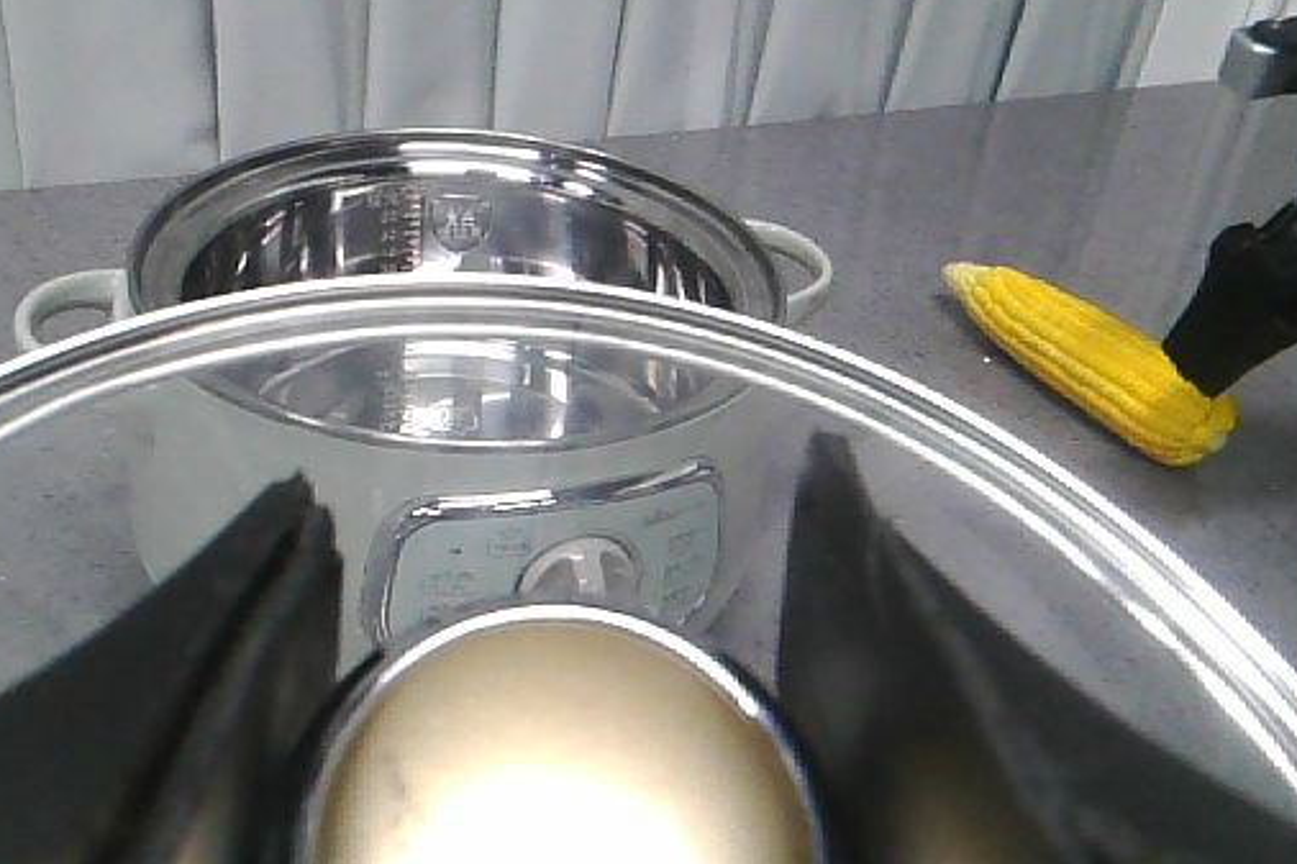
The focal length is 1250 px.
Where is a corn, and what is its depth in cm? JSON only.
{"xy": [1090, 355], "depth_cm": 64.7}
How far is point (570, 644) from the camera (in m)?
0.10
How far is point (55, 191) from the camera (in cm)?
76.3
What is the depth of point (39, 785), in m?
0.07
